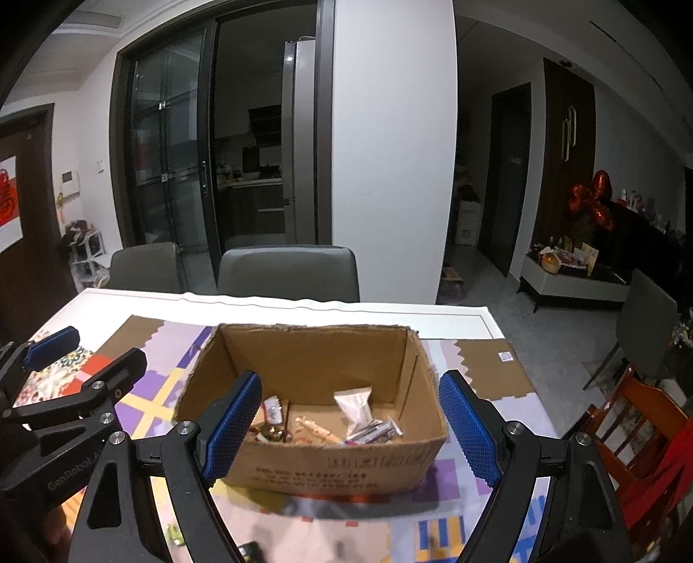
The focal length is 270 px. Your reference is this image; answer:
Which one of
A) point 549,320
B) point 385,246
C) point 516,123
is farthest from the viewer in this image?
point 516,123

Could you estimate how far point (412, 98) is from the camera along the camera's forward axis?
3.163ft

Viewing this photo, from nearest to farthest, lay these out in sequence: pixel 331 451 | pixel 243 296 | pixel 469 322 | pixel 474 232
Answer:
pixel 331 451 < pixel 469 322 < pixel 243 296 < pixel 474 232

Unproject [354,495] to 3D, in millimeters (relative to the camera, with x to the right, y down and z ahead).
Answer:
(5, 227, 247)

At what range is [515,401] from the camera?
1.197 feet

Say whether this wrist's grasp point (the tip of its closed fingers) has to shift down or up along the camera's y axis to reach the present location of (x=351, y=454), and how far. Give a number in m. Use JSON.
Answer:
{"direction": "down", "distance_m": 0.081}

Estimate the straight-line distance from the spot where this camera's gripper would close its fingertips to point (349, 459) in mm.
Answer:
104

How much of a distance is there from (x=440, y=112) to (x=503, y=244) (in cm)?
209.6

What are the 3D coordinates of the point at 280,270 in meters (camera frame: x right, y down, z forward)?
(-0.179, -0.071, 0.665)

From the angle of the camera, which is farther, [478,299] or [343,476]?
[478,299]

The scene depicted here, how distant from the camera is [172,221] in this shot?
4.714 feet

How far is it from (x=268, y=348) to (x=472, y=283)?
2.427 meters

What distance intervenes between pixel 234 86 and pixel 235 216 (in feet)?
6.179

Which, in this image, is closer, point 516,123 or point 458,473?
point 458,473

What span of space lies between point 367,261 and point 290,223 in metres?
0.572

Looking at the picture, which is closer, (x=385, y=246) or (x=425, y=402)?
(x=425, y=402)

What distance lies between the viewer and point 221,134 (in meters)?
2.832

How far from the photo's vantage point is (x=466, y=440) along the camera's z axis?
0.276 ft

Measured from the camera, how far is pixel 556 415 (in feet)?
3.464

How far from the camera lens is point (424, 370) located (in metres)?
0.252

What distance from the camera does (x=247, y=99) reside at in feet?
8.427

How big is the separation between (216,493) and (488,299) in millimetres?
2360

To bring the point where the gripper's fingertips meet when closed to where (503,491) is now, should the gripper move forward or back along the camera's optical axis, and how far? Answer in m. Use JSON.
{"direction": "back", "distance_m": 0.081}

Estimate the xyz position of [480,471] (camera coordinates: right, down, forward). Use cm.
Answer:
(4.4, 5.8, 6.8)

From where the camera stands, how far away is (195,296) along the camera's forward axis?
2.158 ft

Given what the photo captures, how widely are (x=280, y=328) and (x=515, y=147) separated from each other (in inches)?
120.45

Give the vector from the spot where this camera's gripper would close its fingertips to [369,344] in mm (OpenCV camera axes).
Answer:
(21, 18, 180)
